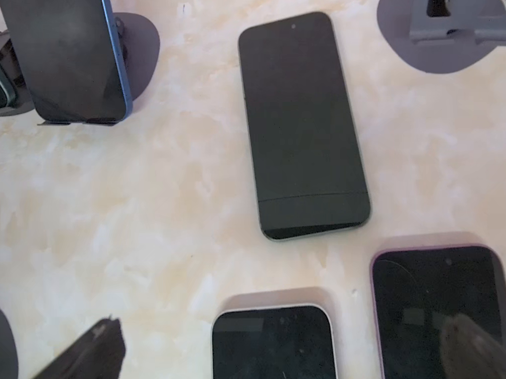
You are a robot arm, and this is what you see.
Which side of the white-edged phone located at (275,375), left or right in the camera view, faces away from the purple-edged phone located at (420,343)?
Left
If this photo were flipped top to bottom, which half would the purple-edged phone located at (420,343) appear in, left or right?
Right
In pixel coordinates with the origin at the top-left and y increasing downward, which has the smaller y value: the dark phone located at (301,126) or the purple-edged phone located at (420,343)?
The dark phone
